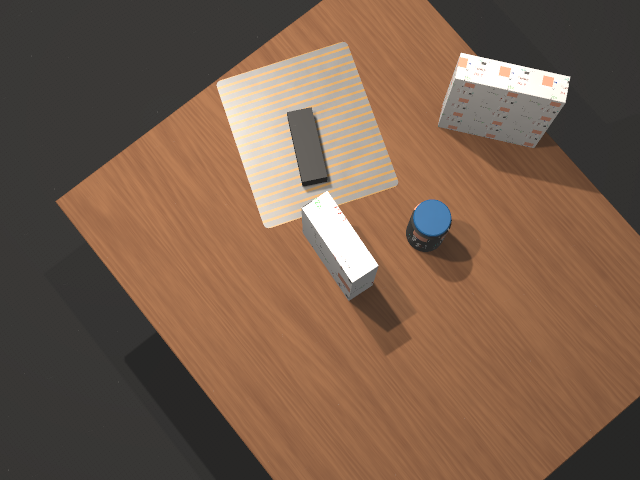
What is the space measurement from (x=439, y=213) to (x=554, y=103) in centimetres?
30.1

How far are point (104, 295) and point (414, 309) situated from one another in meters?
1.07

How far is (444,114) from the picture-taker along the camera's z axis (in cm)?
209.8

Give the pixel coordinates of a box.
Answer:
(338,246)

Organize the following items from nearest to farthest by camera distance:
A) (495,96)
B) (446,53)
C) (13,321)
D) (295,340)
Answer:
(495,96), (295,340), (446,53), (13,321)

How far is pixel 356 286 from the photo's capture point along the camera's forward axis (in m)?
1.97

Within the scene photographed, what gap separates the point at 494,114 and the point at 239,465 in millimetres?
1231

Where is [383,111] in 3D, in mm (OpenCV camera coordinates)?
(137, -276, 2185)

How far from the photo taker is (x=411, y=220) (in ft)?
6.57

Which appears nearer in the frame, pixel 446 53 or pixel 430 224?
pixel 430 224

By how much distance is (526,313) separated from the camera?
6.867 ft

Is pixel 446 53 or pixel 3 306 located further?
pixel 3 306

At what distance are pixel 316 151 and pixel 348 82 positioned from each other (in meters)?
0.18

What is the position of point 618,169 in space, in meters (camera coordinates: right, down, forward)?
(0.851, -0.201, 2.897)

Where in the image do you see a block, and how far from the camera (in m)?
(307,146), 2.128 m

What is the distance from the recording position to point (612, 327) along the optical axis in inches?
82.19

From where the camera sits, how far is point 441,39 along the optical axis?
222.1 cm

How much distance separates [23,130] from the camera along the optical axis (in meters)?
2.91

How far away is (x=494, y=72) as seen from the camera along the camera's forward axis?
1906mm
